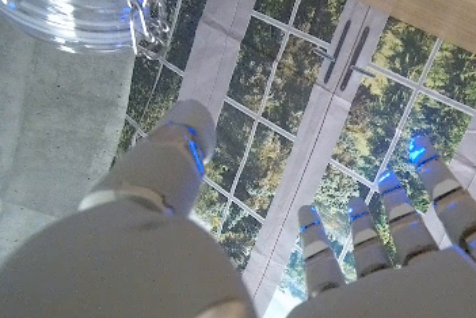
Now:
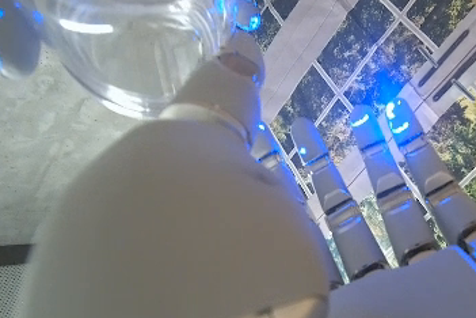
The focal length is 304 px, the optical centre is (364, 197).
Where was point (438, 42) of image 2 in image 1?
[329, 39]
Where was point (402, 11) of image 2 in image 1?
[288, 24]
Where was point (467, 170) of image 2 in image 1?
[389, 138]
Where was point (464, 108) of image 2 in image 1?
[369, 86]
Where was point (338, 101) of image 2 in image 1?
[259, 124]
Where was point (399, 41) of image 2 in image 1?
[295, 51]
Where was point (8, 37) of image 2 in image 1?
out of view
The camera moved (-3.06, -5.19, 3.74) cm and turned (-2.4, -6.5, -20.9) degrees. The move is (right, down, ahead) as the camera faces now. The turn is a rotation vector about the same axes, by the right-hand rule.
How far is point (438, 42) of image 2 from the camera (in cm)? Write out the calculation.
In image 1: (329, 39)
Lens distortion: small, but non-square pixels can throw off triangulation
Depth ≈ 60.4 cm
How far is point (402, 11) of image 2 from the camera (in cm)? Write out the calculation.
In image 1: (288, 24)
Lens distortion: small, but non-square pixels can throw off triangulation
Depth ≈ 64.8 cm
